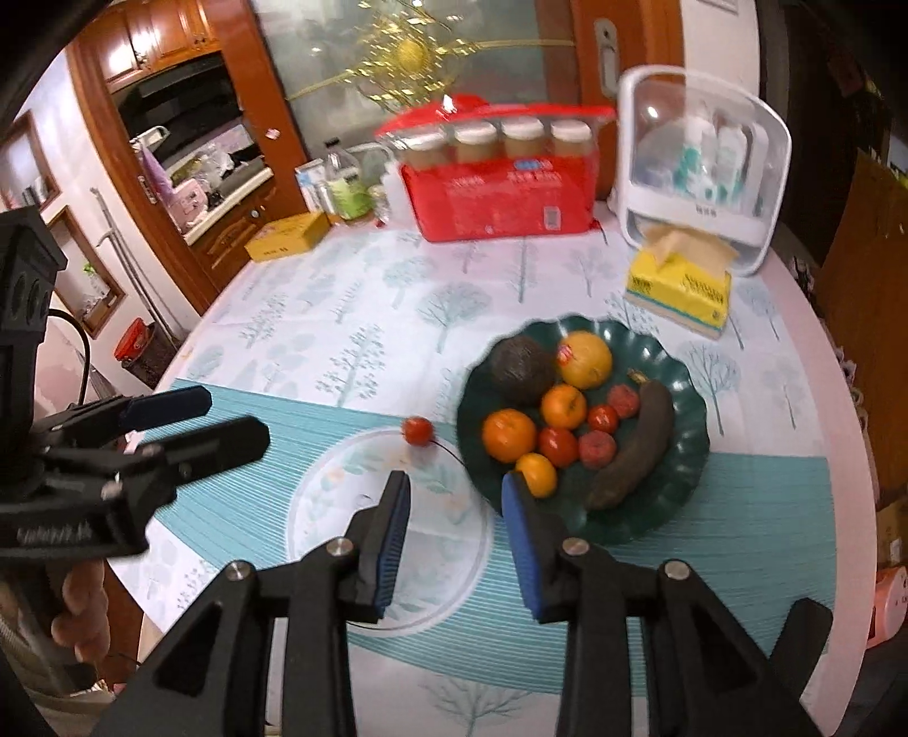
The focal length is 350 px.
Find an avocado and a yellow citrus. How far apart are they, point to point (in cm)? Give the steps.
Avocado: at (521, 363), depth: about 29.3 cm
Yellow citrus: at (588, 359), depth: about 29.2 cm
Offset across the image: about 6.2 cm
Depth offset = 29.3 - 29.2 = 0.1 cm
Total distance = sqrt(offset across the image^2 + depth offset^2) = sqrt(6.2^2 + 0.1^2) = 6.2 cm
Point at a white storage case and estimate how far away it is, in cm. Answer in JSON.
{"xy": [704, 165], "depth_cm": 31.7}
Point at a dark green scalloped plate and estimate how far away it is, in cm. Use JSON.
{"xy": [681, 431], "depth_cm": 25.8}
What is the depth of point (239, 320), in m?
0.521
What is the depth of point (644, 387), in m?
0.286
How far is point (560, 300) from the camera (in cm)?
40.2
